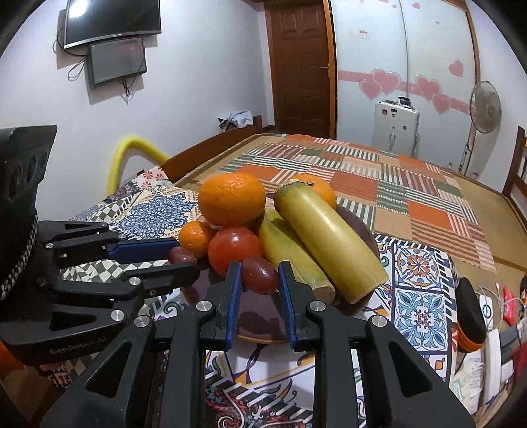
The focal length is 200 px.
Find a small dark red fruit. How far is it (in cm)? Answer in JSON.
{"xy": [178, 254], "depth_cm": 14.1}
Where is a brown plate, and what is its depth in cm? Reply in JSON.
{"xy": [260, 323], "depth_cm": 13.7}
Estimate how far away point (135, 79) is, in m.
0.908
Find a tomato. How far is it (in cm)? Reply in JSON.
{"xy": [236, 243], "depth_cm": 16.2}
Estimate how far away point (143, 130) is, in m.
1.149
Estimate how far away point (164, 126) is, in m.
1.299
